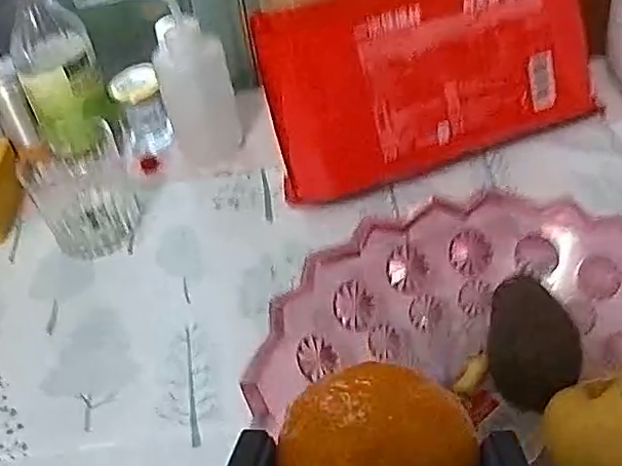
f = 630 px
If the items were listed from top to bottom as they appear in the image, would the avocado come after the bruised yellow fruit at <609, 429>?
no
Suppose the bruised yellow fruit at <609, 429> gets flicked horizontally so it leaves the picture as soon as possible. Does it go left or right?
right
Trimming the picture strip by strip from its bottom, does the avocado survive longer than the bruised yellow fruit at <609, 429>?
yes
